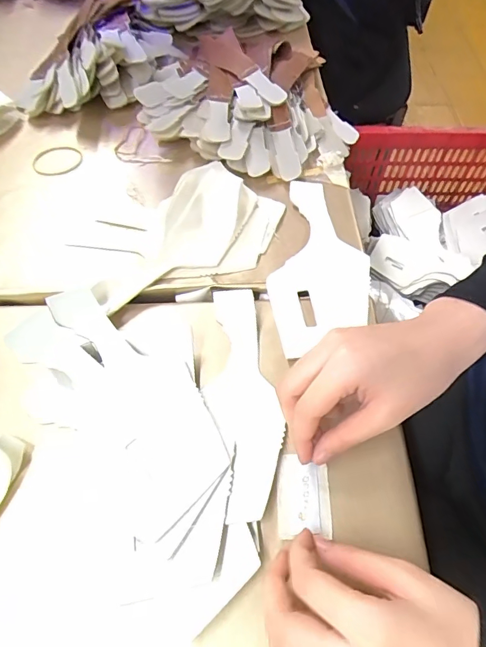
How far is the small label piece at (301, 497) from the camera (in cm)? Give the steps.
Endpoints: (287, 453), (290, 540)
True span ≈ 6.0 cm
Span in pixels = √((290 − 287)² + (540 − 453)²) = 87 px
Focal length ≈ 420 px
Distance from the camera = focal length × true span ÷ span in pixels = 420 × 6.0 ÷ 87 = 29.0 cm
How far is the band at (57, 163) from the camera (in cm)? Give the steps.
Endpoints: (32, 164), (83, 158)
True span ≈ 5.6 cm
Span in pixels = √((83 − 32)² + (164 − 158)²) = 51 px
Distance from the camera = focal length × true span ÷ span in pixels = 420 × 5.6 ÷ 51 = 46.1 cm
